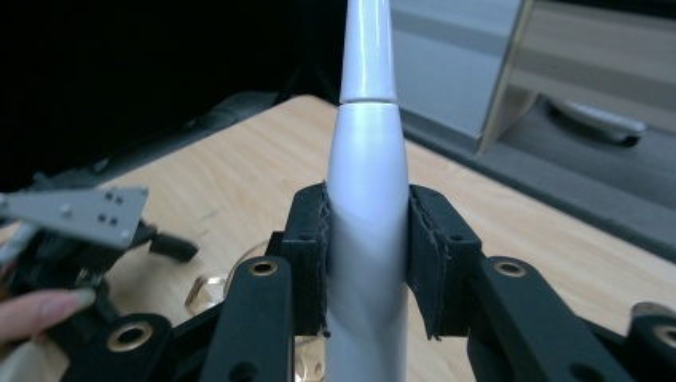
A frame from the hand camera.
Could you check if the spot at x=225, y=142 is closer to the camera than 120 cm?
A. Yes
B. No
A. Yes
How far from the camera would you say the spot at x=145, y=354 is?
A. 3 cm
B. 5 cm
C. 1 cm
B. 5 cm
Estimate depth: the spot at x=257, y=185.
A. 43 cm
B. 23 cm
C. 13 cm
D. 79 cm
A. 43 cm
How far does the spot at x=388, y=74 lie from the point of view of this shot?
A. 4 cm
B. 9 cm
C. 2 cm
D. 1 cm
B. 9 cm
Checking: how far is the spot at x=230, y=268 from my camera right now?
A. 34 cm
B. 72 cm
C. 155 cm
A. 34 cm
